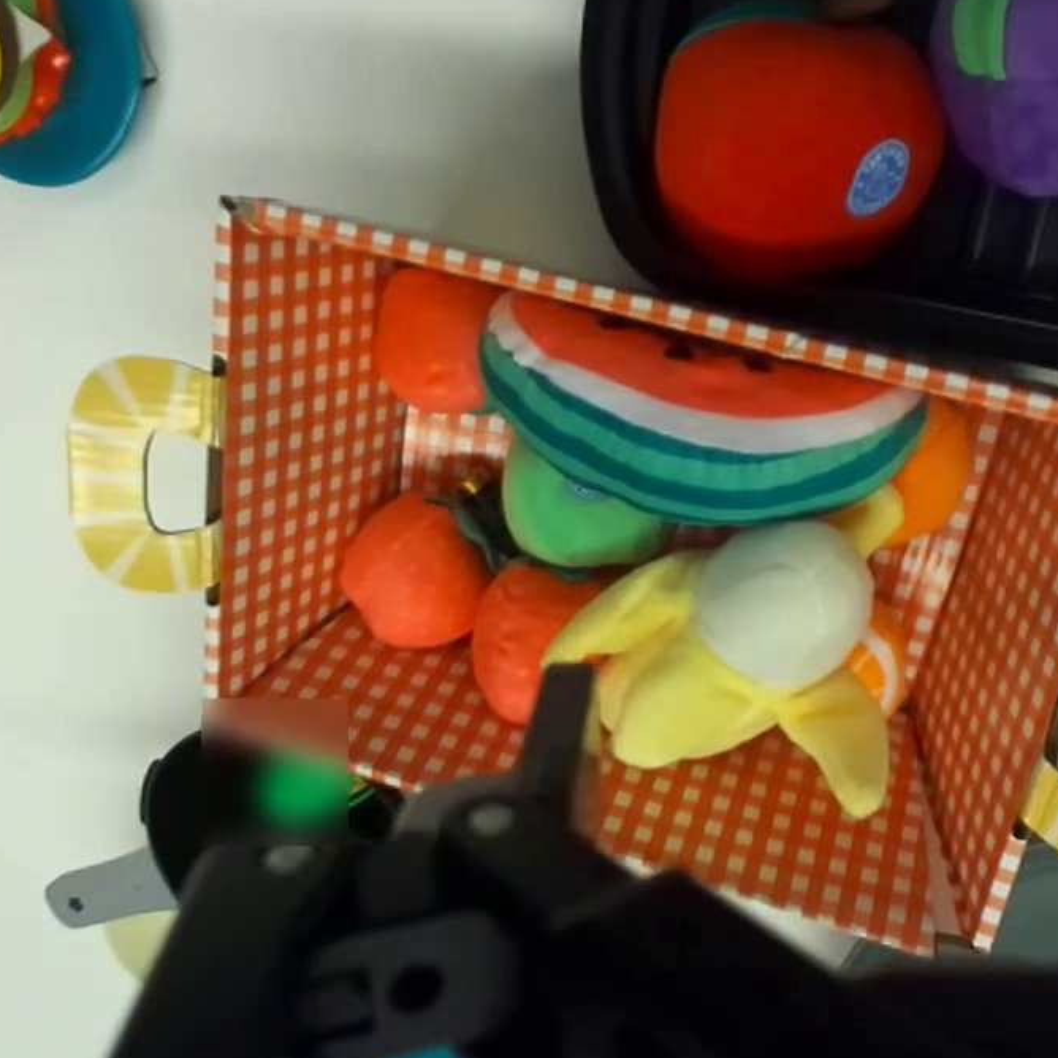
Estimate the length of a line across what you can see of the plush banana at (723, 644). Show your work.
Physical size ≈ 9.4 cm
Opposite edges: (557, 635), (853, 652)
Apparent size = √((853 − 557)² + (652 − 635)²) = 296 px
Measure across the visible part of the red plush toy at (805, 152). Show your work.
Physical size ≈ 8.3 cm
Opposite edges: (654, 152), (944, 152)
Apparent size = 944 − 654 = 290 px
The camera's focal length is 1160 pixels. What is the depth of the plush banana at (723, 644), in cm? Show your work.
Distance = focal length × physical size ÷ apparent size = 1160 × 9.4 ÷ 296 = 36.8 cm
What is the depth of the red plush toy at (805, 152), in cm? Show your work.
Distance = focal length × physical size ÷ apparent size = 1160 × 8.3 ÷ 290 = 33.2 cm
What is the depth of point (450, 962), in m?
0.11
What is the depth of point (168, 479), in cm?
35.9
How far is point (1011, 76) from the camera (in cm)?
30.7
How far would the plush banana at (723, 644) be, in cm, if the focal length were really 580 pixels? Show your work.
Distance = focal length × physical size ÷ apparent size = 580 × 9.4 ÷ 296 = 18.4 cm
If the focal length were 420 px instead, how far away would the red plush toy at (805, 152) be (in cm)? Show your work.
Distance = focal length × physical size ÷ apparent size = 420 × 8.3 ÷ 290 = 12.0 cm
